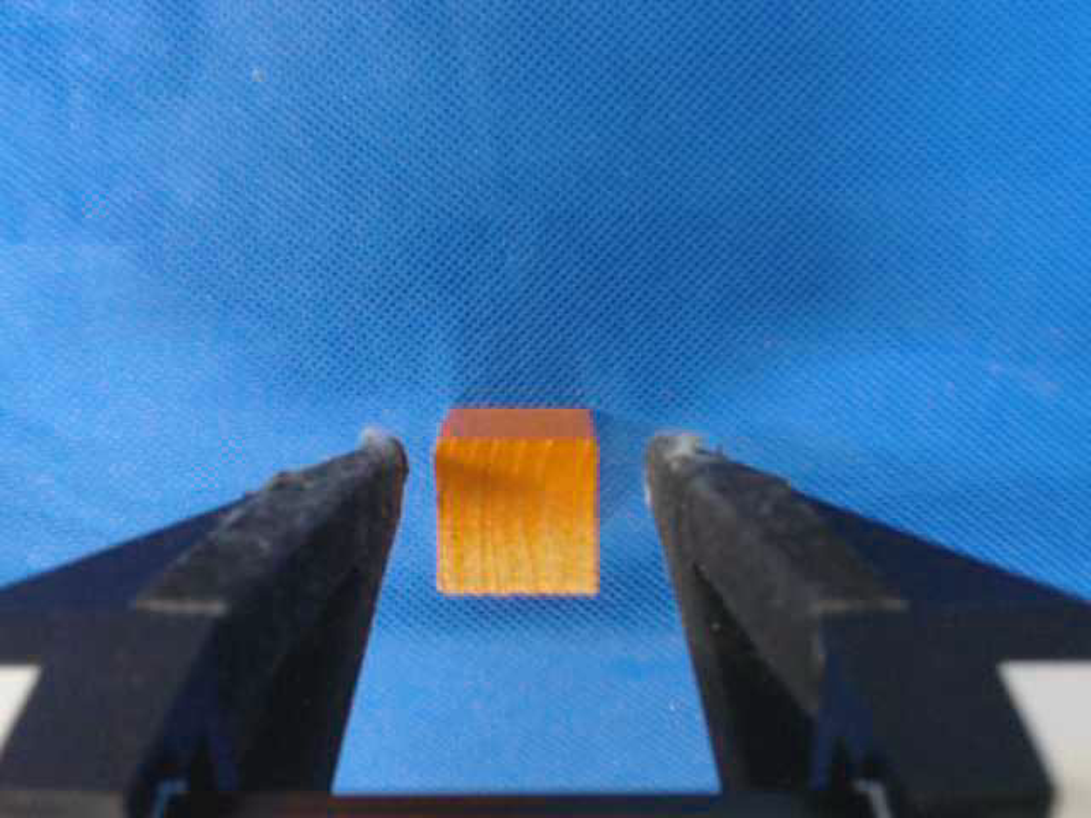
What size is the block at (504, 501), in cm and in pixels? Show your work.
Actual size ≈ 2.4 cm
Edges: (437, 501), (599, 501)
Size in pixels = 599 - 437 = 162 px
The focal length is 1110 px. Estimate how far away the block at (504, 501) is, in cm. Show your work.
Distance from the camera = focal length × actual size / size in pixels = 1110 × 2.4 / 162 = 16.4 cm
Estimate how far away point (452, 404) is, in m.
0.195
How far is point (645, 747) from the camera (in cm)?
20.8
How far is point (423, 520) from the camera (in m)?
0.198
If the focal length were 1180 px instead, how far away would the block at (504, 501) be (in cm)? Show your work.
Distance from the camera = focal length × actual size / size in pixels = 1180 × 2.4 / 162 = 17.5 cm
